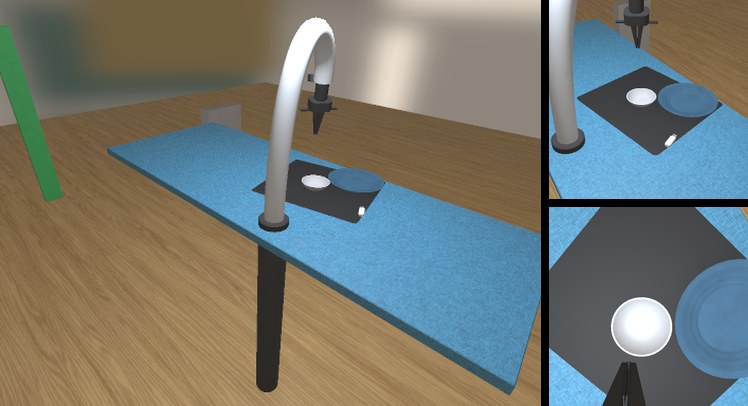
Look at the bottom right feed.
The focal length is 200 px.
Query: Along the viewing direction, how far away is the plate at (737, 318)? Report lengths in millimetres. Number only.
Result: 355
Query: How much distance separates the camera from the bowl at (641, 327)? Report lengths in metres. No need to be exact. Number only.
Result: 0.35
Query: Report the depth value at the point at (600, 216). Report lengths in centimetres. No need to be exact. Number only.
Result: 32
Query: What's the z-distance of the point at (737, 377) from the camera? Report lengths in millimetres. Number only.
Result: 355
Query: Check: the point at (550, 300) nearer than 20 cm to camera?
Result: no
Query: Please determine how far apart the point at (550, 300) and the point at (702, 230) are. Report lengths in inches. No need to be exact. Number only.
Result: 11
